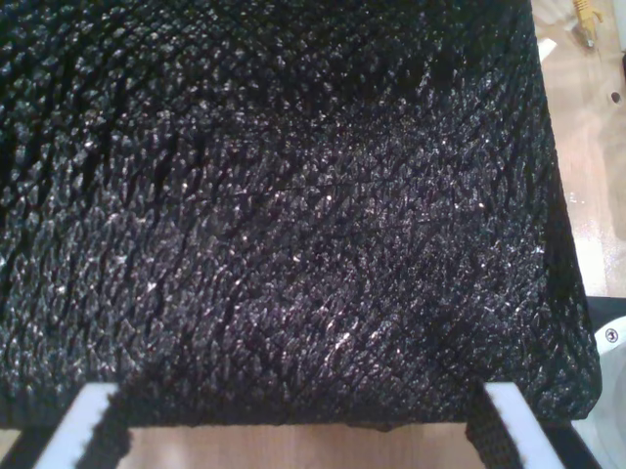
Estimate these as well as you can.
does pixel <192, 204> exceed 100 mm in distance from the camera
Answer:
Yes.
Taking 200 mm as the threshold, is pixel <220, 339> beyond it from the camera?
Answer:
Yes.
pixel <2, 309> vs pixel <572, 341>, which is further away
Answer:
Pixel <572, 341>.
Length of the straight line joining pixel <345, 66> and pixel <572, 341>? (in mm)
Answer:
176 mm.
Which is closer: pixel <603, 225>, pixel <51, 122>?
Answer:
Pixel <51, 122>.
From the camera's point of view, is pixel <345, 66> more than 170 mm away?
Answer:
Yes.
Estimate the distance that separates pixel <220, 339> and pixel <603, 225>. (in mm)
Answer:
289 mm.
